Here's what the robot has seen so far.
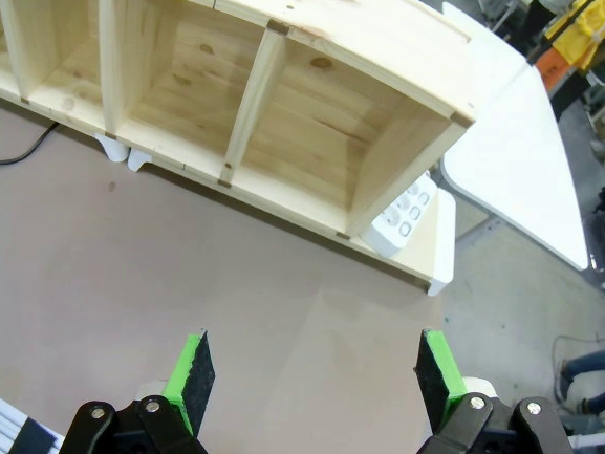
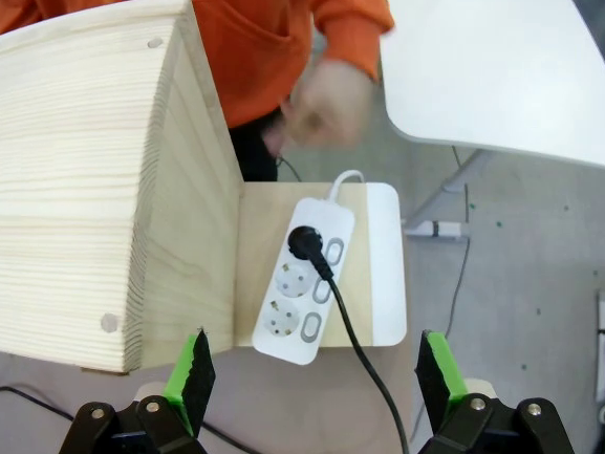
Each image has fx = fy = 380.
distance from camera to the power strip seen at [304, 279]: 15.1 inches.
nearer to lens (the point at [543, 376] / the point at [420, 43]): The point at [420, 43].
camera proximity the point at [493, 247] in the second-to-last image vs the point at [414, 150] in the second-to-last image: The point at [414, 150] in the second-to-last image.
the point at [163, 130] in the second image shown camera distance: 6.9 inches.
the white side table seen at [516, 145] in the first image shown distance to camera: 40.8 inches.
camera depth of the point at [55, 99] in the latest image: 6.5 inches.
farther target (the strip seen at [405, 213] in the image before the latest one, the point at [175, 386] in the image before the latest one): The strip seen at [405, 213] in the image before the latest one.
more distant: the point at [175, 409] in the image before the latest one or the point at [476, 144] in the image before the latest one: The point at [476, 144] in the image before the latest one.
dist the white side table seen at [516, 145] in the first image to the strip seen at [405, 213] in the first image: 28.1 inches.
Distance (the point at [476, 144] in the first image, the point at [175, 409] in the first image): 40.3 inches.
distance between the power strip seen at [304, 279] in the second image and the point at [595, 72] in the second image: 32.3 inches.
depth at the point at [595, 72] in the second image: 24.9 inches.
